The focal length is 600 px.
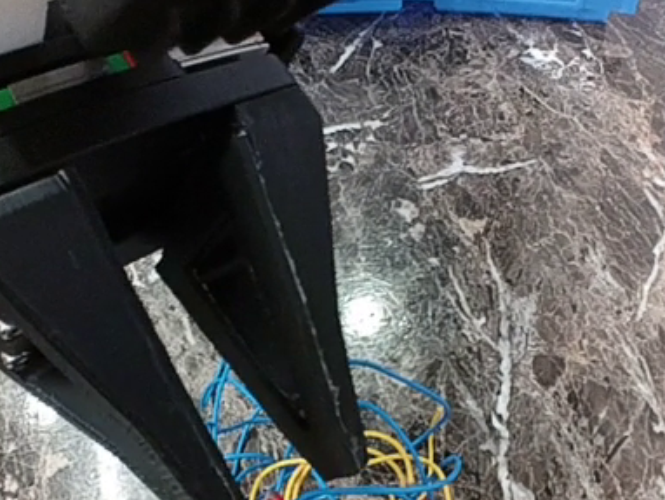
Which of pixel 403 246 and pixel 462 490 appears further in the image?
pixel 403 246

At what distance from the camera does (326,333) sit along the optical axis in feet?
0.377

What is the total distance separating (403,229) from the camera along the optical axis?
310 millimetres

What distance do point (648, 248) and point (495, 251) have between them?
8.6cm

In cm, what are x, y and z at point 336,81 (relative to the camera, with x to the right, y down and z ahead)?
(0.4, -11.0, 37.8)

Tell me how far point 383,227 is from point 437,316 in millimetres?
58

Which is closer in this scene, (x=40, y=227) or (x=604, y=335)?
(x=40, y=227)

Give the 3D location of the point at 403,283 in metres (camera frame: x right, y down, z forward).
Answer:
(0.035, 0.016, 0.292)

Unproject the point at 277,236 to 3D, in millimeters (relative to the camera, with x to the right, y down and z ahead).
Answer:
(-10, -3, 112)

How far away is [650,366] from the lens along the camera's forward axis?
0.833ft

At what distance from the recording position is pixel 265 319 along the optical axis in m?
0.139

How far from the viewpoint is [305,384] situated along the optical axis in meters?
0.118

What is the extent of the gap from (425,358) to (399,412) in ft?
0.094

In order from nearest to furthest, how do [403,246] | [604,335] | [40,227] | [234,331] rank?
[40,227]
[234,331]
[604,335]
[403,246]

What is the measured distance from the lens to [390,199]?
12.64 inches

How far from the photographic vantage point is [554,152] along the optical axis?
327mm

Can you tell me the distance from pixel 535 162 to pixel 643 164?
6.7 centimetres

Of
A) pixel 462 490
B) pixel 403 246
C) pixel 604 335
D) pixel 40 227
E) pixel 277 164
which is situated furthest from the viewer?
pixel 403 246

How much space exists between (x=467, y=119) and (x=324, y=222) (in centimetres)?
25.4

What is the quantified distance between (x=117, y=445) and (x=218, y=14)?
0.278 feet

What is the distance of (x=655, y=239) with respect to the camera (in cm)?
29.0

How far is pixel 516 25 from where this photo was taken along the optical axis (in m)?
0.393

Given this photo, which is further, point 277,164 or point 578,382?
point 578,382
